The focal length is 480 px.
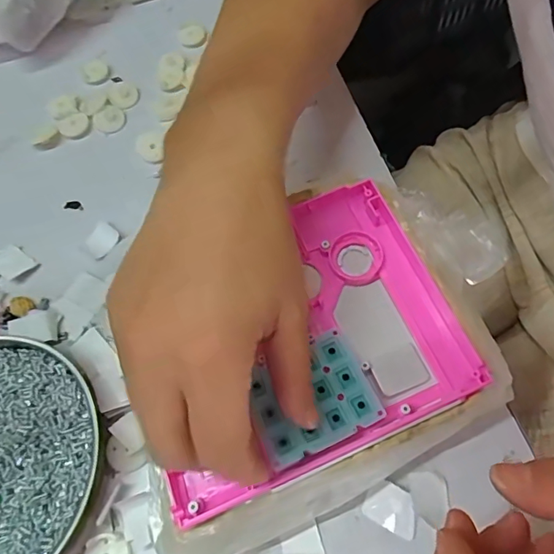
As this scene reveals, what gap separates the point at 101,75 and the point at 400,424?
0.367 meters

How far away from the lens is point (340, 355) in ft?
0.818

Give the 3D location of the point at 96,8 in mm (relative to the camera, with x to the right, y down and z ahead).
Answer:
(-166, -247, 433)

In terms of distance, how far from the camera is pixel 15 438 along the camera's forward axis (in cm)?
27.5

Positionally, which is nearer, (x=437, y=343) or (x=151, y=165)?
(x=437, y=343)

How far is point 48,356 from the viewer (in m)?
0.288

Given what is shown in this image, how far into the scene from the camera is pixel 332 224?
29.1 centimetres

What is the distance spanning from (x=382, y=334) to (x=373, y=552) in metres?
0.109

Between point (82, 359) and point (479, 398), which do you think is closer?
point (479, 398)

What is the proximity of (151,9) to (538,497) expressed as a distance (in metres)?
0.476

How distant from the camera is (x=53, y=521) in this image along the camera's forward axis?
0.262 m

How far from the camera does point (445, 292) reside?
0.866ft

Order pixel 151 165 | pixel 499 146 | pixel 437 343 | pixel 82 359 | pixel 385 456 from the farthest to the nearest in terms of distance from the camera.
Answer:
pixel 499 146 > pixel 151 165 > pixel 82 359 > pixel 437 343 > pixel 385 456

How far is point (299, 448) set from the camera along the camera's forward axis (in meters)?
0.227

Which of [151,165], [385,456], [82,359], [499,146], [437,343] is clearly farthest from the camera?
[499,146]

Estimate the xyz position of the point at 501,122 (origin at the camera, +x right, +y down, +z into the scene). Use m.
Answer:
(0.210, -0.145, 0.432)

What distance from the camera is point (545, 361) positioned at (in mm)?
356

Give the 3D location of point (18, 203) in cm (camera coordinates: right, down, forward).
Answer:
(-19.1, -5.5, 36.0)

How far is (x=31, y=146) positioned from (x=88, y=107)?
5.3cm

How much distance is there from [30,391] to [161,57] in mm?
279

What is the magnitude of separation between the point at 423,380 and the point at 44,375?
210 mm

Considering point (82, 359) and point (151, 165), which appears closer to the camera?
point (82, 359)

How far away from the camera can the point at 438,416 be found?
9.29 inches
